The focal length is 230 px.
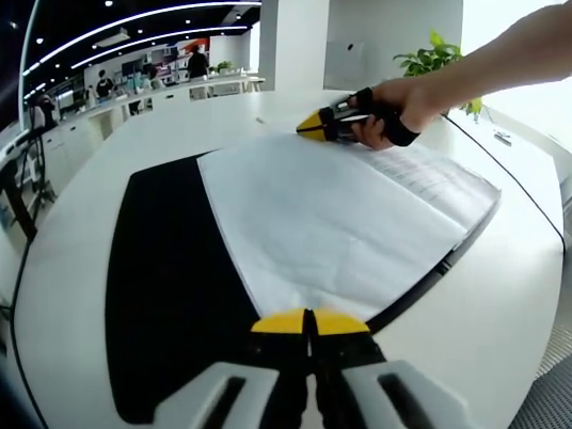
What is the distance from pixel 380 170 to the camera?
0.820 feet

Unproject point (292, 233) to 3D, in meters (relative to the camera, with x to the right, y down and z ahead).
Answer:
(0.005, 0.015, 0.179)

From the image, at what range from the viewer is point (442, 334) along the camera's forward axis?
10.1 centimetres

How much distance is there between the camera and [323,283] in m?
0.140

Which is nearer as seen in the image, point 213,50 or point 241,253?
point 241,253

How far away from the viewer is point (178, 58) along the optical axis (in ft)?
11.758

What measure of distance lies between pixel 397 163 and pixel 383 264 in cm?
17.5

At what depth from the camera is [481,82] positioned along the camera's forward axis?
14.9cm

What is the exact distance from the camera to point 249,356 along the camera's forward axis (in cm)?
6.6

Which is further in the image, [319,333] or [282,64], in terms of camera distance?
[282,64]

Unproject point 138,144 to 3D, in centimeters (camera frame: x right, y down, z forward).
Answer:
(-33.0, -14.8, 40.1)

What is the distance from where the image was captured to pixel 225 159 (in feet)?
0.975

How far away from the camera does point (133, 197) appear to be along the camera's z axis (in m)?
0.230

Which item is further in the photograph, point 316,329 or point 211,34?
point 211,34

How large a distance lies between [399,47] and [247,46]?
527.7 centimetres

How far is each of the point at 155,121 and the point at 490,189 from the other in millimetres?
837

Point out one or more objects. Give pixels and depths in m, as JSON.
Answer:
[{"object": "black cover", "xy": [161, 271], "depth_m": 0.148}, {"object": "page", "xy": [316, 206], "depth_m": 0.204}]

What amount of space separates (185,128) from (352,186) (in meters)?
0.423
